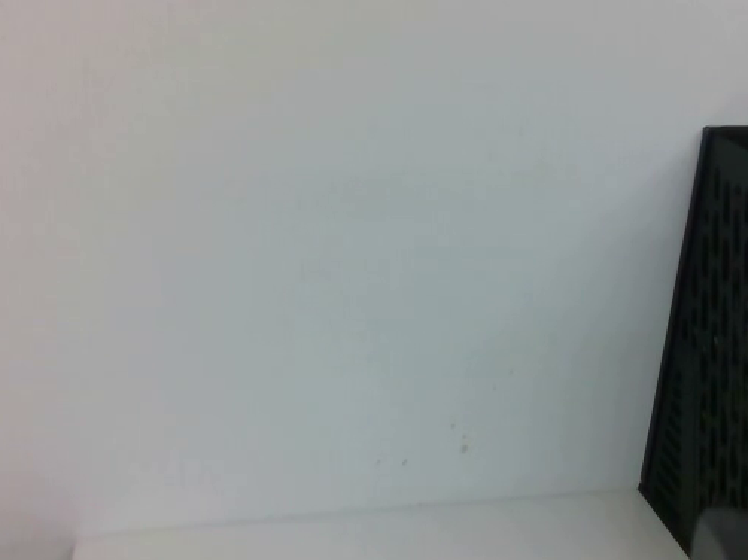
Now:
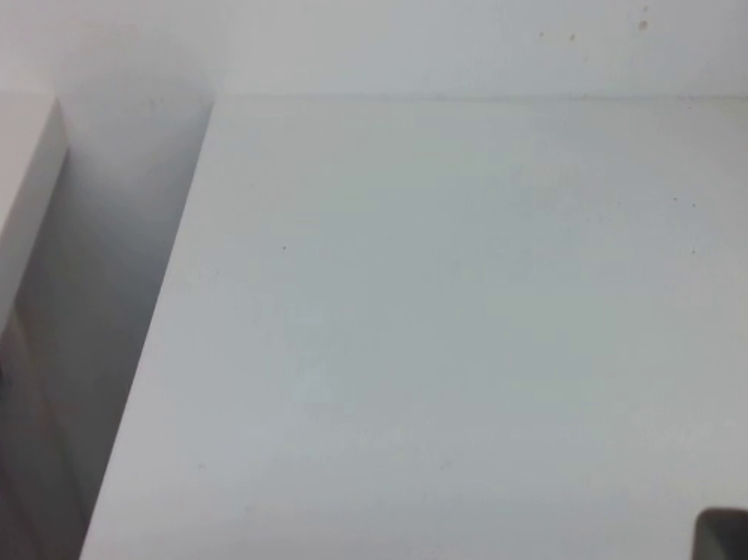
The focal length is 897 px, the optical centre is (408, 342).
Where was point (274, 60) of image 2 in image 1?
[135, 502]
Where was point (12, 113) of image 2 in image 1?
out of view
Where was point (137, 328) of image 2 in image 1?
out of view
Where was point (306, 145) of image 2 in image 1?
out of view
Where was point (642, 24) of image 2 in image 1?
[463, 446]
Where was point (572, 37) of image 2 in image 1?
[405, 460]
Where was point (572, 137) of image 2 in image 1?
[413, 558]
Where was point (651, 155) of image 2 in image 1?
out of view
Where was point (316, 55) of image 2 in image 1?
[175, 494]
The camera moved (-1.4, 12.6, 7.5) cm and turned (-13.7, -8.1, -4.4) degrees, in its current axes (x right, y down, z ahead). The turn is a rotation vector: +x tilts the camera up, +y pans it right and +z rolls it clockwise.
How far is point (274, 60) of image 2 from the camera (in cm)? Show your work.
In image 1: (135, 502)
Lens distortion: small
With the camera's turn undone = (135, 502) rotated by (13.7, 8.1, 4.4) degrees = (269, 268)
Disparity in y = 268 − 60 = 208 px
Pixels from centre = 268 − 342 = -74 px
Depth = (focal length × move down − pixels from centre × move ahead) ÷ disparity = (897 × 12.6 − (-74) × 7.5) ÷ 208 = (11302.2 − (-555)) ÷ 208 = 11857.2 ÷ 208 = 57.0 cm
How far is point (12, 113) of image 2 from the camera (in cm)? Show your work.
In image 1: out of view, so can't triangulate
Depth by eye ≈ 56.9 cm
